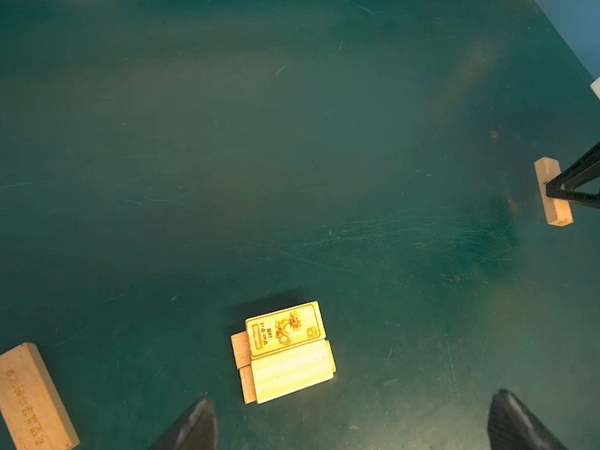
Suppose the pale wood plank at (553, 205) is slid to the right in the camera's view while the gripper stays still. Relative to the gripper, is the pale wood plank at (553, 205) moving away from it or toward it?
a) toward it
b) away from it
b) away from it
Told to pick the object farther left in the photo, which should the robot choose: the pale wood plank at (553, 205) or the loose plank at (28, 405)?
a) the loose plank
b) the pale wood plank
a) the loose plank
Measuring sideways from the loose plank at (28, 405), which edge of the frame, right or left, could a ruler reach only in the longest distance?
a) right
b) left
a) right
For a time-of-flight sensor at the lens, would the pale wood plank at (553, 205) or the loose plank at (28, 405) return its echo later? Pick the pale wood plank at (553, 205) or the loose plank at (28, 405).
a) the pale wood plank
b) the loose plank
a) the pale wood plank
